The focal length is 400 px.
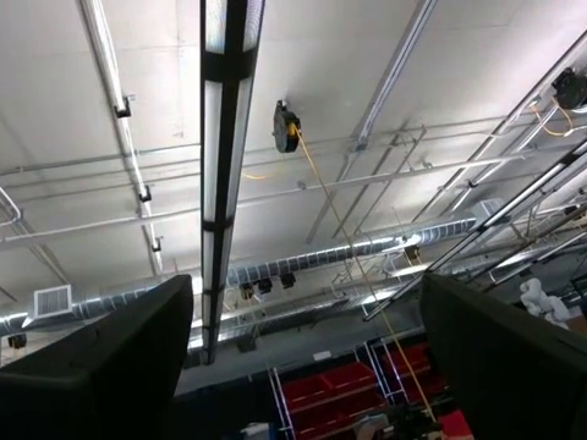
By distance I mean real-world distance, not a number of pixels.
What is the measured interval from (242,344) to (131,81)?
351.2 cm

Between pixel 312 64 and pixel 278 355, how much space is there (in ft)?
11.182

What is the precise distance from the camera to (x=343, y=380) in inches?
168.22

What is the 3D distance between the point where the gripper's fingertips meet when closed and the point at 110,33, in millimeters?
2341

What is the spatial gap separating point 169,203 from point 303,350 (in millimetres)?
2523

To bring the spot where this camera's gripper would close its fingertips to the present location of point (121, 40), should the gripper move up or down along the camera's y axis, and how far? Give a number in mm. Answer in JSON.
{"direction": "up", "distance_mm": 982}

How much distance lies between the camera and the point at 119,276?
154.14 inches

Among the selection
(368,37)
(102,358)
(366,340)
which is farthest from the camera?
(366,340)

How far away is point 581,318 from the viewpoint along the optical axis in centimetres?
334.3

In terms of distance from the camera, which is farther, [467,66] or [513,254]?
[513,254]

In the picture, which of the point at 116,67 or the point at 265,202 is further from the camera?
the point at 265,202

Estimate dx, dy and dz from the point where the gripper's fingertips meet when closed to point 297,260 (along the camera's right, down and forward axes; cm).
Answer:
(3.5, 44.6, 438.4)

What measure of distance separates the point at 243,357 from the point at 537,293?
10.124 feet

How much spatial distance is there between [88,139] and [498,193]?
433.0 cm

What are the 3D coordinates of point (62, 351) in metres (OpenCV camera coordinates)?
(-0.037, 0.021, 0.060)

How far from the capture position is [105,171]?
2783mm

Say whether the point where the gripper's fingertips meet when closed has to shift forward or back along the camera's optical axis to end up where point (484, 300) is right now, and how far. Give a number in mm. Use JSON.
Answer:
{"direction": "back", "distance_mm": 22}

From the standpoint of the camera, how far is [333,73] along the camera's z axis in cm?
258.8

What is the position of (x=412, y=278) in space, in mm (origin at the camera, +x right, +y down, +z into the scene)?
(1547, 761, 5265)

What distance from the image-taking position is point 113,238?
3.382 metres

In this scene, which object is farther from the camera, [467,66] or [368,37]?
[467,66]

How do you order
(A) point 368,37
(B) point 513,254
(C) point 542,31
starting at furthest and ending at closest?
(B) point 513,254, (C) point 542,31, (A) point 368,37

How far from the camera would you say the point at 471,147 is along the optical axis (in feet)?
12.292

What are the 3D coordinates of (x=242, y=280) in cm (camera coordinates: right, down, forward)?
(-58.5, 68.6, 443.9)

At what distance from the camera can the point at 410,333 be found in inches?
194.86

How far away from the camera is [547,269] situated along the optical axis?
19.011 feet

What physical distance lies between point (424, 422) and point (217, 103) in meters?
2.421
